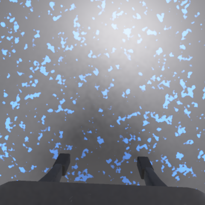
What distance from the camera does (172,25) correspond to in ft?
0.54

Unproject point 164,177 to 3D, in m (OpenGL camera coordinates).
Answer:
(0.052, -0.063, -0.185)

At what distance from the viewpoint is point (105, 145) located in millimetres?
182

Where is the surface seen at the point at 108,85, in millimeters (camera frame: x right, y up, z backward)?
(5, 13, -174)

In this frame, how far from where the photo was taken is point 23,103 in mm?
178

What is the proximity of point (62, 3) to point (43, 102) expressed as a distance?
0.08 meters

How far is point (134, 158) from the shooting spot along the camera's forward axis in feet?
0.60

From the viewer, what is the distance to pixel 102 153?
183 mm

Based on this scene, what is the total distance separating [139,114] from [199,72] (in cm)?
5.6

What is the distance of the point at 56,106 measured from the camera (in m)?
0.18

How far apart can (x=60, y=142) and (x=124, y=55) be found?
0.285ft

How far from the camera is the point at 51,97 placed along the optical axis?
0.18 m

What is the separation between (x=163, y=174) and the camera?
185 millimetres

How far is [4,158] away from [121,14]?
0.15 metres

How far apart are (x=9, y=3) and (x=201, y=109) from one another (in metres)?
0.17

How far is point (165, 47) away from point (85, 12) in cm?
6.7

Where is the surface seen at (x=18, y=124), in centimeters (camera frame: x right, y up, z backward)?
(-6.9, -1.8, -18.1)

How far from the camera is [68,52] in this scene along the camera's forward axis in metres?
0.17
